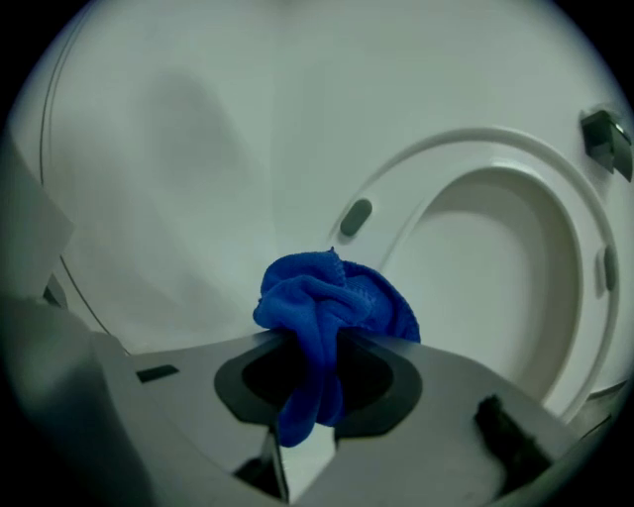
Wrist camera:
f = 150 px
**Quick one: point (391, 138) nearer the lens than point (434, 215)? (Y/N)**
N

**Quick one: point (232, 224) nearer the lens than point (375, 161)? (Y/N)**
N

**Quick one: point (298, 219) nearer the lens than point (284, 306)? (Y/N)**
N

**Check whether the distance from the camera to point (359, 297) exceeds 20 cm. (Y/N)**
N

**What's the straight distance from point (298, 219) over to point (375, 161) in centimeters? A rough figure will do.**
32 cm

